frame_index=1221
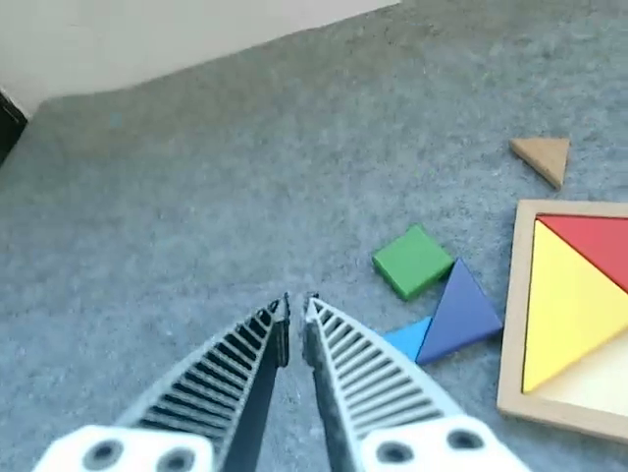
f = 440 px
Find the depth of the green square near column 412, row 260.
0.253 meters
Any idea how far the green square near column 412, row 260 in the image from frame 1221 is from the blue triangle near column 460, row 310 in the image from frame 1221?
0.038 meters
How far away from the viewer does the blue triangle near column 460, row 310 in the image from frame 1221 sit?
0.231 meters
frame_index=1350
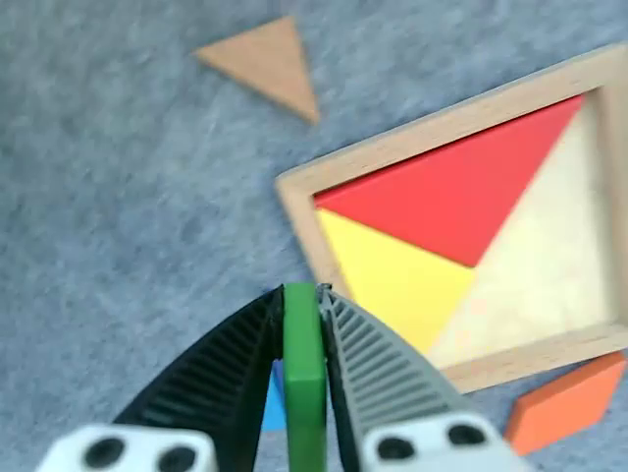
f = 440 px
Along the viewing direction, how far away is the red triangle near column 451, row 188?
0.161 meters
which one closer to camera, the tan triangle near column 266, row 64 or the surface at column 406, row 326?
The tan triangle near column 266, row 64
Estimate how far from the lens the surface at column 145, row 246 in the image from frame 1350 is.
0.186 meters
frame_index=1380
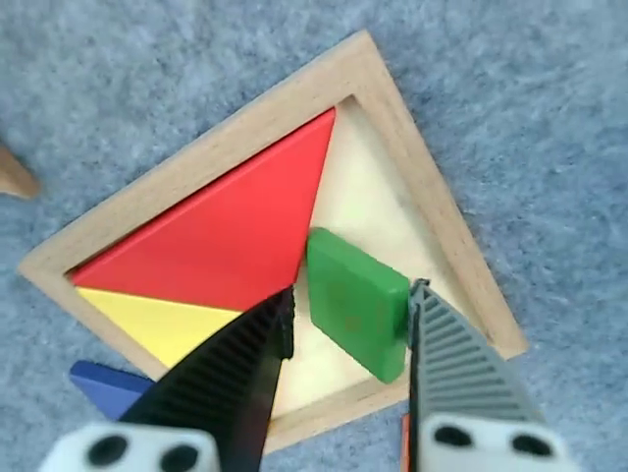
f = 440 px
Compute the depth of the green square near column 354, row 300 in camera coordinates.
0.123 meters
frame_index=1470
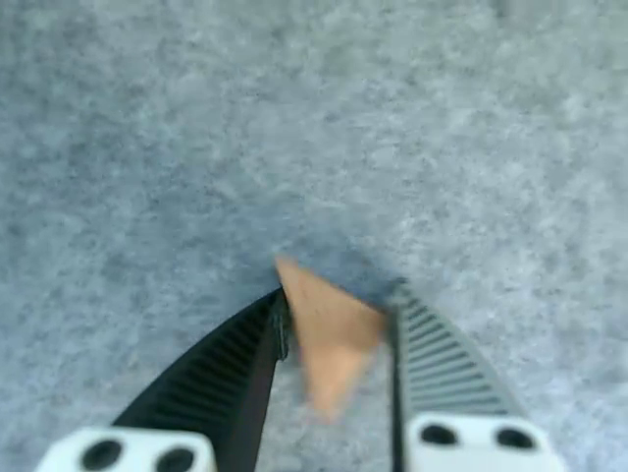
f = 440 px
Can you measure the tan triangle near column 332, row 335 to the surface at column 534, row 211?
0.065 meters
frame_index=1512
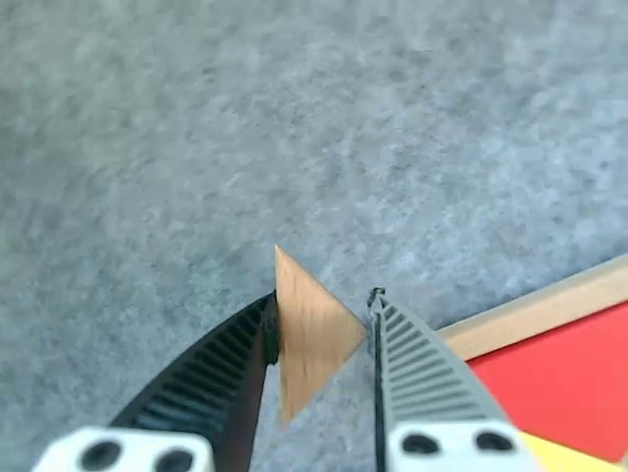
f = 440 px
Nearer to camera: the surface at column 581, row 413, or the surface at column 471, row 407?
The surface at column 471, row 407
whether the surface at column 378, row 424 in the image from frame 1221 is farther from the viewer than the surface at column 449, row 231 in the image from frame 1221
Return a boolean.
False
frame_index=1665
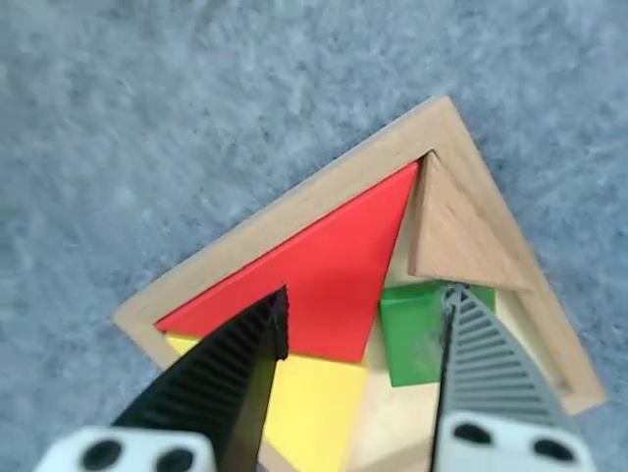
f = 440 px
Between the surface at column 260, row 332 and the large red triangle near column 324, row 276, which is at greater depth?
The large red triangle near column 324, row 276
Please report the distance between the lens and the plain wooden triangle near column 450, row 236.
0.129 meters
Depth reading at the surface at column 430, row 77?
0.121 meters
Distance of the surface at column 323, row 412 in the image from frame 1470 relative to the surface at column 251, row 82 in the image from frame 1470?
0.092 meters
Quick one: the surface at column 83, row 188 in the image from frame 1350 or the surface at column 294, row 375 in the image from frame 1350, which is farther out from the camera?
The surface at column 83, row 188 in the image from frame 1350
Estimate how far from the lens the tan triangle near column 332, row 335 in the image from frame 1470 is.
0.118 meters
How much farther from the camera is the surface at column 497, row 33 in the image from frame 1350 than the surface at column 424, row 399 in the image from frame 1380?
0.064 meters
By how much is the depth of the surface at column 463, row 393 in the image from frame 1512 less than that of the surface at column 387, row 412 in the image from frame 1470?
0.042 meters
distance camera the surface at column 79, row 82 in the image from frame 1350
0.160 meters
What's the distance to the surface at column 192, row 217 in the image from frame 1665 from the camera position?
0.140 meters
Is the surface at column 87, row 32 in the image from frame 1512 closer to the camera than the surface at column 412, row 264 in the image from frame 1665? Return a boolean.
False
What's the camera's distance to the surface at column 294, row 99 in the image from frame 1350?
0.154 meters
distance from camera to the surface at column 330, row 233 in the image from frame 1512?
0.157 meters
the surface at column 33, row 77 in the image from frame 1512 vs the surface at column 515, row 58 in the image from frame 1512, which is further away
The surface at column 33, row 77 in the image from frame 1512
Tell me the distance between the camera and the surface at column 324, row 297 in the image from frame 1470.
0.118 meters
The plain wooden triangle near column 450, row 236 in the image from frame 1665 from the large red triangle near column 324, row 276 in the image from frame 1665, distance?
0.039 meters
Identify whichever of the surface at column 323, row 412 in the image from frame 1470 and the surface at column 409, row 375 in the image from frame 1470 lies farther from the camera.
The surface at column 323, row 412 in the image from frame 1470
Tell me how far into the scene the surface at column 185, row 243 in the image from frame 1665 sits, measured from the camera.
0.144 meters
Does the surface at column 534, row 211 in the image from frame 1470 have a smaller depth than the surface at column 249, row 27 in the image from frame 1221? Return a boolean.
True
